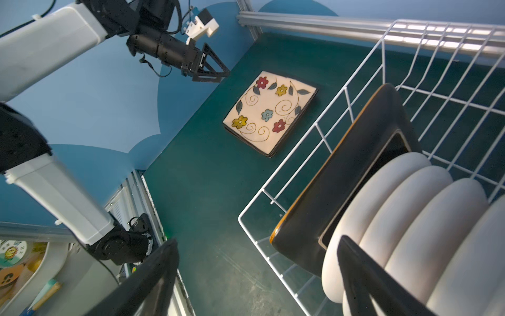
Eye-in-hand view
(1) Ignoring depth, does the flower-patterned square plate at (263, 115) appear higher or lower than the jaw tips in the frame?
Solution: higher
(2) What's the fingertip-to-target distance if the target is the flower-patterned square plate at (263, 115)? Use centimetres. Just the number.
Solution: 43
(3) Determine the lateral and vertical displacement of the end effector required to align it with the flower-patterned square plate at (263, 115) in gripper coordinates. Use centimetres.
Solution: right 3 / down 7
